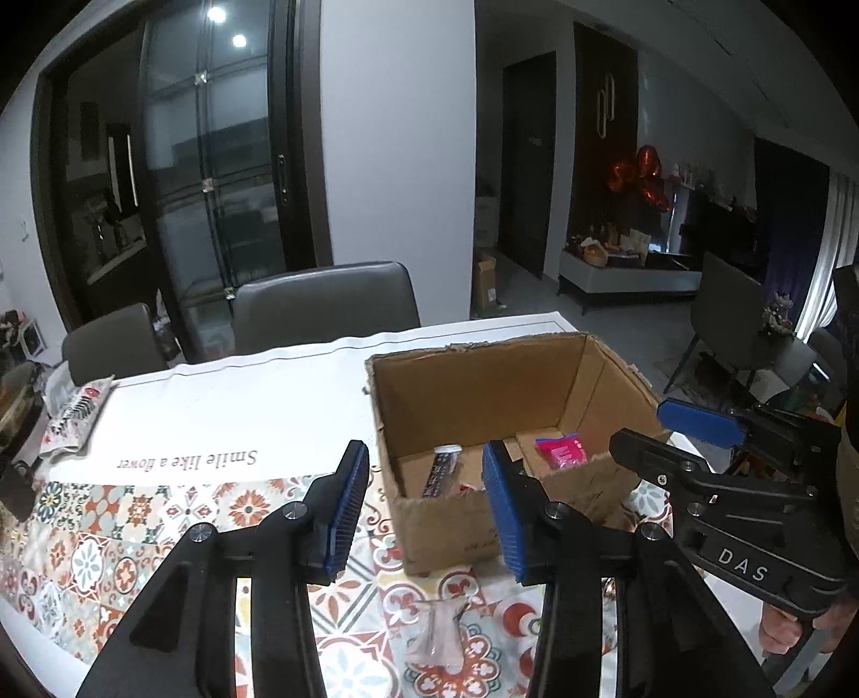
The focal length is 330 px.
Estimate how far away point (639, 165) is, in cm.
185.0
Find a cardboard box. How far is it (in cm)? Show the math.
Pixel: (484, 296)
Opposite edges: (484, 249), (484, 308)
Size in pixels = 308 - 249 = 59 px
Real size ≈ 28.4 cm
Distance = focal length * real size / size in pixels = 330 * 28.4 / 59 = 158.8 cm
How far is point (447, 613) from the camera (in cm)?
21.0
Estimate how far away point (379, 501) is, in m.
0.33
